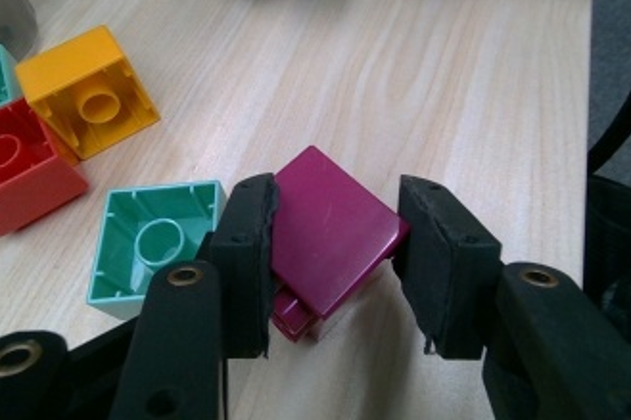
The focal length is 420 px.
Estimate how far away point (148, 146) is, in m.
0.151
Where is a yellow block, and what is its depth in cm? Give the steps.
Pixel: (83, 93)
Opposite edges: (59, 46), (112, 144)
Span in the image = √((112 - 59)² + (144 - 46)²) = 111 px
Real span ≈ 3.6 cm
Distance = focal length × real span / span in the image = 420 × 3.6 / 111 = 13.6 cm
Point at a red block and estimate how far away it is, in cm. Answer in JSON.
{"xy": [14, 177], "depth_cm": 11.9}
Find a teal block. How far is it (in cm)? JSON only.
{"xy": [160, 219], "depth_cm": 12.1}
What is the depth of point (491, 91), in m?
0.151
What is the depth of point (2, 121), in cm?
13.5
